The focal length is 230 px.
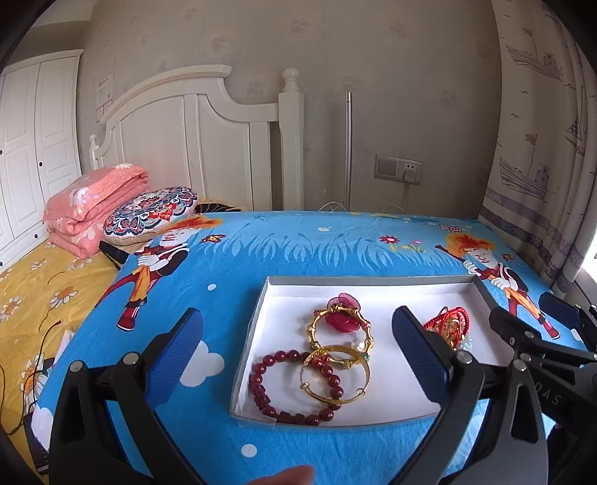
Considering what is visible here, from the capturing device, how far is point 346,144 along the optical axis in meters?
0.67

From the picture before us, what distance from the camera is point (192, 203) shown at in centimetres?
71.2

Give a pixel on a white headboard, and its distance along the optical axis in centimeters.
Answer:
(194, 142), 84.1 centimeters

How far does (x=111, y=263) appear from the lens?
628 millimetres

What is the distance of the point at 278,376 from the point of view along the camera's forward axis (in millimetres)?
185

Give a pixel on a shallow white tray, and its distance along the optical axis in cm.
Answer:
(284, 299), 26.9 cm

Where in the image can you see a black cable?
(41,343)

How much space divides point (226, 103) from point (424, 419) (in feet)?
3.25

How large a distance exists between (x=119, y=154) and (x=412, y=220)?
1494 millimetres

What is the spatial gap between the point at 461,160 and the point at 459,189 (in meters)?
0.11

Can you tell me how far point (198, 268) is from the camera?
33.4 cm

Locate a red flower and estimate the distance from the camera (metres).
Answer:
(341, 321), 0.217 metres

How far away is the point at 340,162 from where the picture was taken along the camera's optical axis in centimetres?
78.4

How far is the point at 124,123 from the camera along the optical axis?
2.873 ft

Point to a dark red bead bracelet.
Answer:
(258, 378)

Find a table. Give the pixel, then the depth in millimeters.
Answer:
(299, 243), 400 millimeters

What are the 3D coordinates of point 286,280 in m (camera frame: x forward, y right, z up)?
(0.270, -0.013, -0.041)

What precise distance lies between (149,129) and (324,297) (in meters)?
1.16

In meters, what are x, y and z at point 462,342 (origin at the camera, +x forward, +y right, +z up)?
(0.180, 0.174, -0.101)

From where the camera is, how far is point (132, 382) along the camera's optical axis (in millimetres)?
49

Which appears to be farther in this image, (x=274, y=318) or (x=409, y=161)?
(x=409, y=161)

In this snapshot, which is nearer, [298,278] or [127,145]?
[298,278]

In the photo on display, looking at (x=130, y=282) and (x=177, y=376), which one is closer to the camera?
(x=177, y=376)
